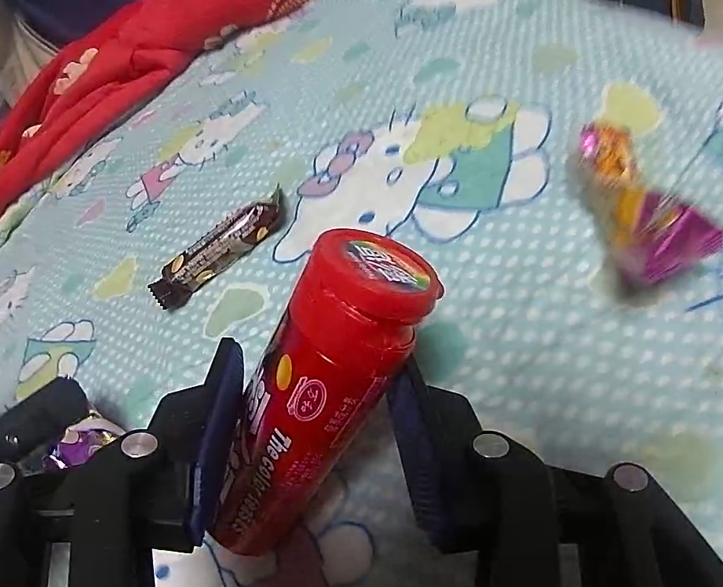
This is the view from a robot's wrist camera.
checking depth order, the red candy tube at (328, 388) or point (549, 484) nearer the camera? point (549, 484)
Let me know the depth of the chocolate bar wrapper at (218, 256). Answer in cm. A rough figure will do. 22 cm
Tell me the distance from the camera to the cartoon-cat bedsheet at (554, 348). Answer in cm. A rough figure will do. 14 cm
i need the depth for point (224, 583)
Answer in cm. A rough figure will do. 13 cm
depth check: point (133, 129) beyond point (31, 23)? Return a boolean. false
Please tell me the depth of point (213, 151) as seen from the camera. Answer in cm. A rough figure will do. 30 cm
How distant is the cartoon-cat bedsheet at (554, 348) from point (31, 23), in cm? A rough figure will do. 143 cm
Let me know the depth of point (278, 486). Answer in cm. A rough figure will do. 11 cm
